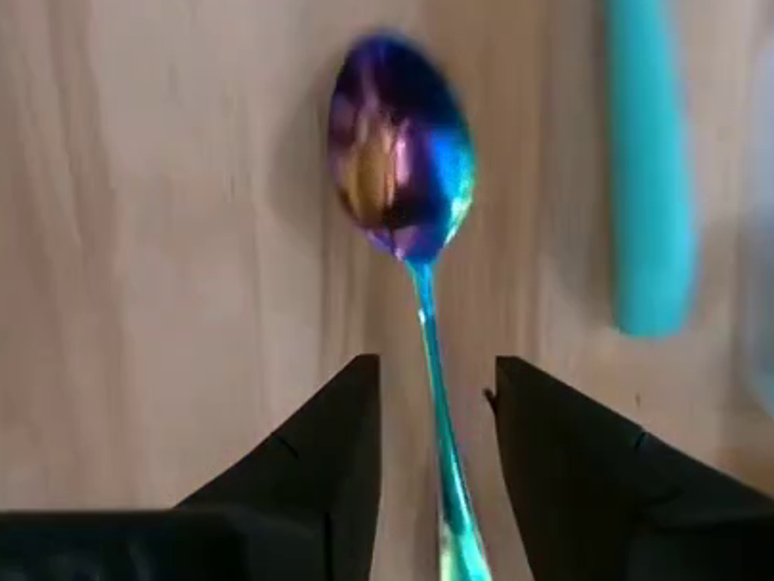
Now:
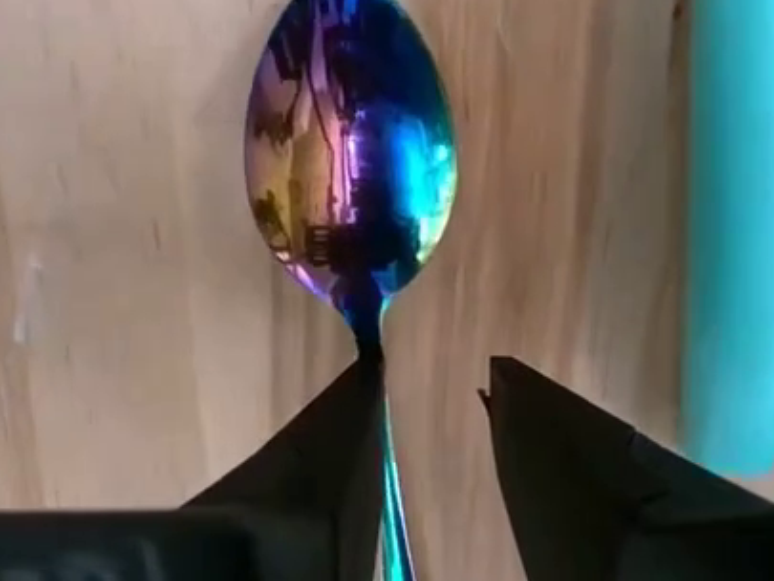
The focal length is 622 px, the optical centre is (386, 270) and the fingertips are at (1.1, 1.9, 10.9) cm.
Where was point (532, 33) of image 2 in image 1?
[501, 31]
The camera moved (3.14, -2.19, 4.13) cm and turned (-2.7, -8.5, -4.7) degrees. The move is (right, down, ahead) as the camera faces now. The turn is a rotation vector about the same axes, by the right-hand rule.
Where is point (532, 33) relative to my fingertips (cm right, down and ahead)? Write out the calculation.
Match in image 1: (501, 31)
Lens distortion: small
With the camera's turn undone = (501, 31) rotated by (2.7, 8.5, 4.7) degrees = (625, 0)
Disparity in x = 625 − 532 = 93 px
Pixels from centre = 625 − 386 = 239 px
Depth = (focal length × move right − pixels from centre × move ahead) ÷ disparity = (622 × 3.14 − 239 × 4.13) ÷ 93 = (1953.08 − 987.07) ÷ 93 = 966.01 ÷ 93 = 10.4 cm
Right of the camera = (x − centre x) × depth ÷ focal length = (532 − 386) × 10.4 ÷ 622 = 2.4 cm
Down from the camera = (y − centre y) × depth ÷ focal length = (33 − 270) × 10.4 ÷ 622 = -4.0 cm
Offset = (right, down, depth) − fingertips = (2.4, -4.0, 10.4) − (1.1, 1.9, 10.9) = (1.3, -5.9, -0.5) cm
Between the fingers? no
